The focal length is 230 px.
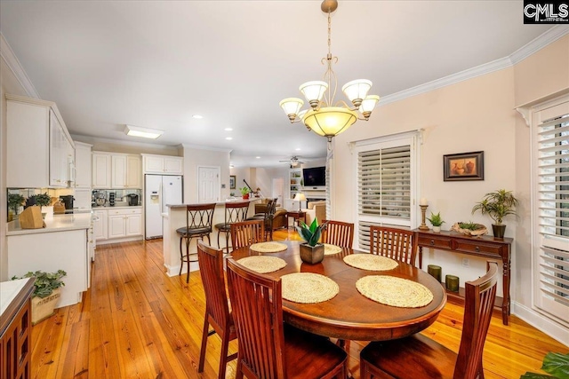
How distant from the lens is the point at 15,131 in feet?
7.72

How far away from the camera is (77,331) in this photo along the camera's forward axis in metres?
2.22

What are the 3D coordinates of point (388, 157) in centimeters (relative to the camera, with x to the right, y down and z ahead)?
(151, -47, 341)

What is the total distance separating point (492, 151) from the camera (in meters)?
2.53

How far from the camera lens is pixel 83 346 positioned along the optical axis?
2.01 meters

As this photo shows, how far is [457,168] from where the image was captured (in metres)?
2.76

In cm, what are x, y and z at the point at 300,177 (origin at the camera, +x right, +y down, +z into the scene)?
(79, -58, 1184)

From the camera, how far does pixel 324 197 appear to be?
10180 mm

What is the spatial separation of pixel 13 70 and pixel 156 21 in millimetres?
1870

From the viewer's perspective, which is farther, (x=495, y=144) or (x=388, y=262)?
(x=495, y=144)

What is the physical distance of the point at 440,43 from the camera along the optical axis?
210 cm

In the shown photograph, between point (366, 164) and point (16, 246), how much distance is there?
4342 mm

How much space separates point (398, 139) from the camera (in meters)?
3.28

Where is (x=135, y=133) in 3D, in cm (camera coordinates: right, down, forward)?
(-308, -116, 485)

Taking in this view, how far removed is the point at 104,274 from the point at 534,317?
5399 millimetres

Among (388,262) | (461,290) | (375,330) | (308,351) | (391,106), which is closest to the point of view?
(375,330)

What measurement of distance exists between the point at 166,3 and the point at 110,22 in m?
0.56

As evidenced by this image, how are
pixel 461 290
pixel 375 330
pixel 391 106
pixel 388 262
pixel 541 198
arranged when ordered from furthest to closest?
pixel 391 106 > pixel 461 290 > pixel 541 198 > pixel 388 262 > pixel 375 330

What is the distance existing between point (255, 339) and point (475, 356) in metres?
0.95

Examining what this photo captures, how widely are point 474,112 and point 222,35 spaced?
9.09ft

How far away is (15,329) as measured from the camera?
0.98m

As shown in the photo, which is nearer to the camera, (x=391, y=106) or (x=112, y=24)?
(x=112, y=24)

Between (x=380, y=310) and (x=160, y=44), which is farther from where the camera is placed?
(x=160, y=44)
